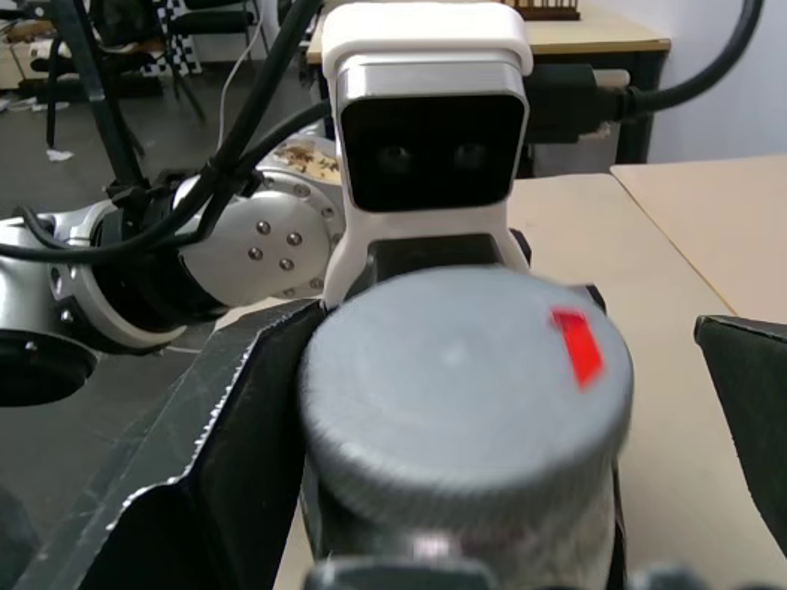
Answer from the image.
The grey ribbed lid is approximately two inches in width.
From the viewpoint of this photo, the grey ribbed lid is three inches away.
